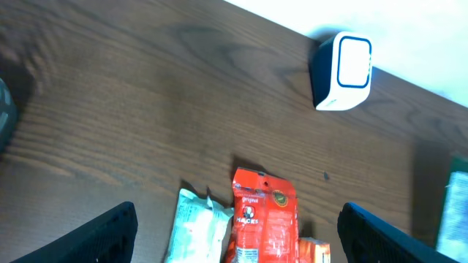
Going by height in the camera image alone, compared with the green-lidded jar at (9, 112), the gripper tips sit lower.
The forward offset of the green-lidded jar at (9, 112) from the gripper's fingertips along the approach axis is 0.187 metres.
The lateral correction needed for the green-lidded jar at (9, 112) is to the left.
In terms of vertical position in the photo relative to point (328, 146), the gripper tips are further down.
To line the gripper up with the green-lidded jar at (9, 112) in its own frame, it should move 0.266 metres left and 0.029 metres down.
